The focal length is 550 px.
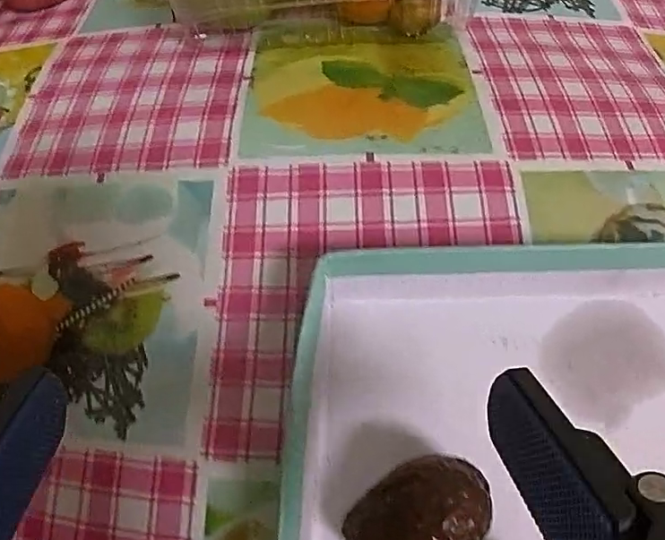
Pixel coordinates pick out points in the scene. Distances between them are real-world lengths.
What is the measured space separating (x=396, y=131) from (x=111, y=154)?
0.437 feet

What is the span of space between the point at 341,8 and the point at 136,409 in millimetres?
220

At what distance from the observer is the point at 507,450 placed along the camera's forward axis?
10.4cm

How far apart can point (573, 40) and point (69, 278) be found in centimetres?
29.7

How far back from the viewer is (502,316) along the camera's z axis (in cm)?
19.8

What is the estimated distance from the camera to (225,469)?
17.8 cm

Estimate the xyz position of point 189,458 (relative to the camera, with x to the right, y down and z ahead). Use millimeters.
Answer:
(-48, 67, 180)

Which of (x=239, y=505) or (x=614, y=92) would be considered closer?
(x=239, y=505)

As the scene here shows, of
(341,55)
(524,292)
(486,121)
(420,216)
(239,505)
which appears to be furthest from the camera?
(341,55)

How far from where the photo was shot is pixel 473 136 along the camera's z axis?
0.24 metres

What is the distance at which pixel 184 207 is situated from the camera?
8.93 inches

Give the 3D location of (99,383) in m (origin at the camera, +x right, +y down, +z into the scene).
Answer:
(-0.088, 0.045, 0.194)

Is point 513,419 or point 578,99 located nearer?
point 513,419

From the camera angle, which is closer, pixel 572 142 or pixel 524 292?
pixel 524 292

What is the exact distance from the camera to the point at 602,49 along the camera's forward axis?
0.28 m

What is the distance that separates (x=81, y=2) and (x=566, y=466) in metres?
0.39

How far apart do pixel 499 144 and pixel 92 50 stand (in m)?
0.24

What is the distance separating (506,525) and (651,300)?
105 mm

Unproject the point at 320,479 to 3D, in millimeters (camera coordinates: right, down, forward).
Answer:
(-3, 69, 173)

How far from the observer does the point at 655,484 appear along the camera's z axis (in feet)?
0.24

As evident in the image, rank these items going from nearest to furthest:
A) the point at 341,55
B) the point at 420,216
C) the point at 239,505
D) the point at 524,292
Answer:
the point at 239,505 < the point at 524,292 < the point at 420,216 < the point at 341,55

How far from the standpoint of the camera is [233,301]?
209mm

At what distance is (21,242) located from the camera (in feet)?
0.73
